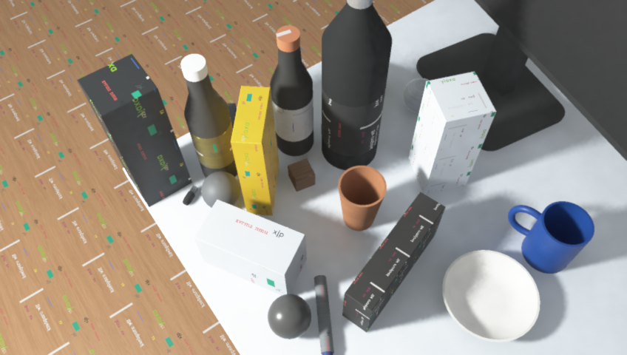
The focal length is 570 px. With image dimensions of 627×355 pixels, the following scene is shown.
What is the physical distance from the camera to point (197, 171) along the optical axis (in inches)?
34.90

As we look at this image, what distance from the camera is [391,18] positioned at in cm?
208.6

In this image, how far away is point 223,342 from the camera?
1466 millimetres

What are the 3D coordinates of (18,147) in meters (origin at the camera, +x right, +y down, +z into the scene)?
(-0.929, -0.094, 1.798)

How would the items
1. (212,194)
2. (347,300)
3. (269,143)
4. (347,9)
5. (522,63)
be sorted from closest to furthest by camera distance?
(347,9), (347,300), (269,143), (212,194), (522,63)

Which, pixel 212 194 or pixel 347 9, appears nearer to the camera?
pixel 347 9

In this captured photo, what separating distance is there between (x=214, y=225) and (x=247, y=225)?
4.3 cm

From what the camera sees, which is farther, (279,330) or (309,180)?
(309,180)

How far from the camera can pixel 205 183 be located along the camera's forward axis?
0.818 metres

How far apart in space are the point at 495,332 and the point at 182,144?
0.540 meters

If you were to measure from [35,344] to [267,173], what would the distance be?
106.3cm

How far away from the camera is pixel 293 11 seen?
211.2cm

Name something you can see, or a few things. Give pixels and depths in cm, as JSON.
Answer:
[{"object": "mug", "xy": [561, 227], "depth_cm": 79.6}, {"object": "bottle", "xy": [208, 119], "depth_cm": 75.0}]

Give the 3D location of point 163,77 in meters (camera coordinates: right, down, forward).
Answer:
(-0.511, -0.342, 1.947)

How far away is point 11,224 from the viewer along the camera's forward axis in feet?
5.425

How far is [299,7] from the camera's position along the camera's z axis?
83.55 inches

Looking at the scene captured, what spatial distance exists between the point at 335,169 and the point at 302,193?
66 mm

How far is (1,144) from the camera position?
180.5 cm
